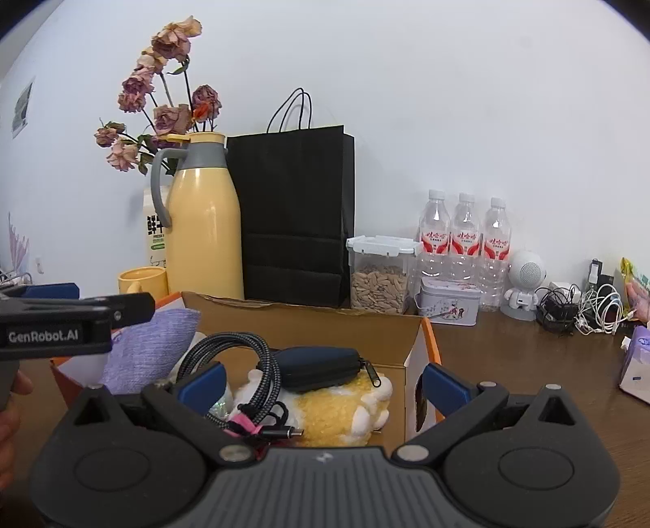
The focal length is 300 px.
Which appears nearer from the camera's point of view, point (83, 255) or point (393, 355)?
point (393, 355)

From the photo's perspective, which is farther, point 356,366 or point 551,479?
point 356,366

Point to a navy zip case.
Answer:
(321,367)

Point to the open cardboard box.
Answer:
[308, 321]

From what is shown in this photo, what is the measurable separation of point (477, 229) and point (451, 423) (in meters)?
0.55

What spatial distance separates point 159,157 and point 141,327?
0.30 metres

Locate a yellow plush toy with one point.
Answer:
[337, 410]

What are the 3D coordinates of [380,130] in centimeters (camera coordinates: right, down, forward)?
(11.1, -33.2, 54.8)

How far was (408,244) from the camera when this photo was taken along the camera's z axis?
51.0 cm

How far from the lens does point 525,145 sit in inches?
18.48

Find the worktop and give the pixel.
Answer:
[508,365]

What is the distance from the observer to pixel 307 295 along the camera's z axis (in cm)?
56.4

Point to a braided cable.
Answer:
[273, 377]

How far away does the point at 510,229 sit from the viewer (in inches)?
19.50

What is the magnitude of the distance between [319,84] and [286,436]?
658 mm

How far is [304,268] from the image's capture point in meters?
0.56

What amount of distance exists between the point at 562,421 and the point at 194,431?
0.332ft

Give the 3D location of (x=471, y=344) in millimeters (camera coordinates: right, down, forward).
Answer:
(222, 78, 419)

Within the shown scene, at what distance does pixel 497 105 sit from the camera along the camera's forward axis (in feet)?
1.51

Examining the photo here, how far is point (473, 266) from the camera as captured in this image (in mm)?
528

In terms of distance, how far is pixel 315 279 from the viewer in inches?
21.73

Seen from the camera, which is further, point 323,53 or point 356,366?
point 323,53
